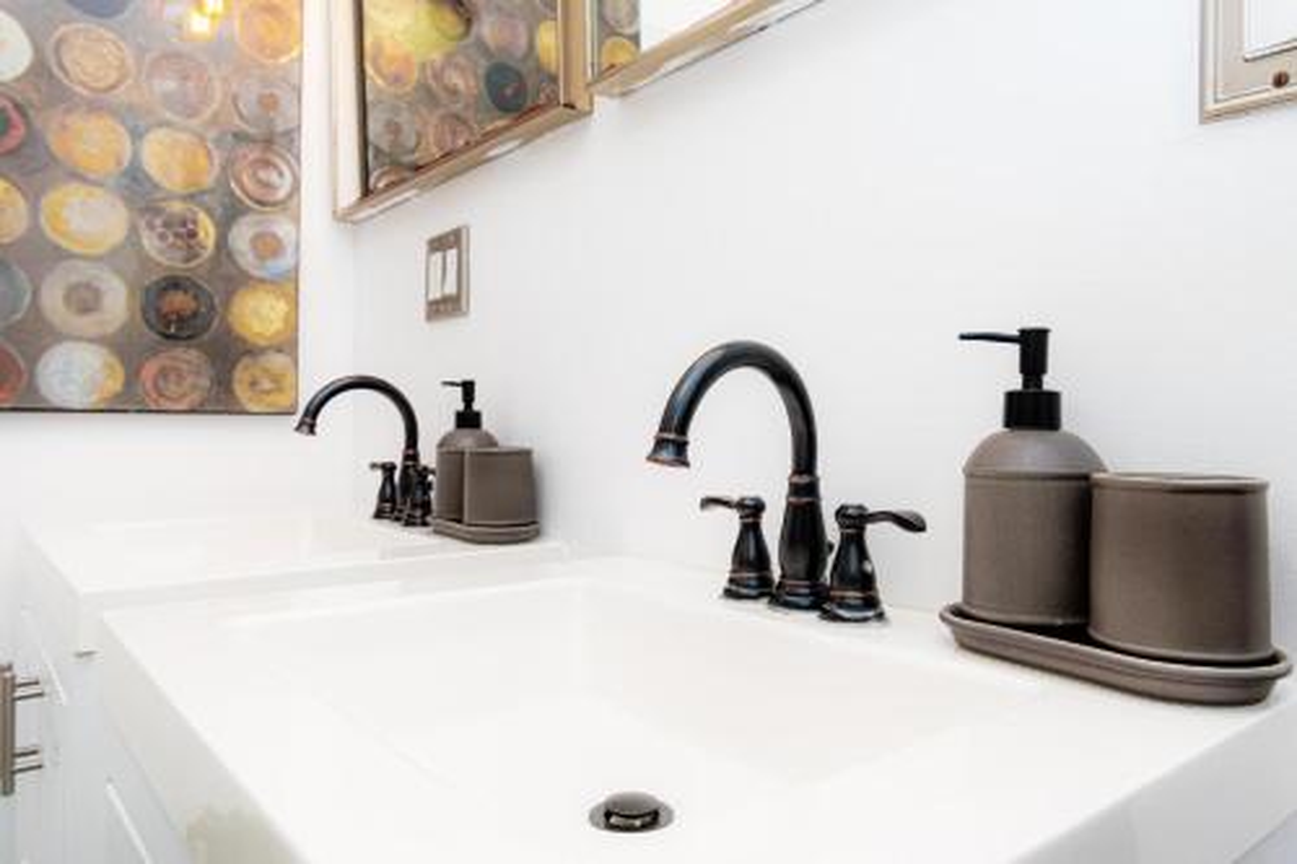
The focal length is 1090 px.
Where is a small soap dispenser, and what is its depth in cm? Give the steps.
Location: (1028, 504)
Edges: (1028, 328), (1028, 624)
Apparent size = 624 - 328 = 296 px
Real size ~ 17.4 cm
Depth = focal length * real size / apparent size = 1090 * 17.4 / 296 = 64.1 cm
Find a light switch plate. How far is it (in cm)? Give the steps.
Location: (447, 276)
Edges: (444, 317), (455, 229)
Apparent size = sqrt((455 - 444)**2 + (317 - 229)**2) = 89 px
Real size ~ 11.1 cm
Depth = focal length * real size / apparent size = 1090 * 11.1 / 89 = 135.9 cm
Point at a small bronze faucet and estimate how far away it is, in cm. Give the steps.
Location: (802, 476)
Edges: (709, 351), (823, 595)
Apparent size = sqrt((823 - 709)**2 + (595 - 351)**2) = 269 px
Real size ~ 19.5 cm
Depth = focal length * real size / apparent size = 1090 * 19.5 / 269 = 79.0 cm
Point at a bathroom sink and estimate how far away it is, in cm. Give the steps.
Location: (216, 561)
Edges: (24, 577), (548, 546)
Apparent size = sqrt((548 - 24)**2 + (577 - 546)**2) = 525 px
Real size ~ 50.1 cm
Depth = focal length * real size / apparent size = 1090 * 50.1 / 525 = 104.0 cm
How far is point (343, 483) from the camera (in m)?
1.655
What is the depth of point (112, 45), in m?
1.398
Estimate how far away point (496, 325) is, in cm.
126.3
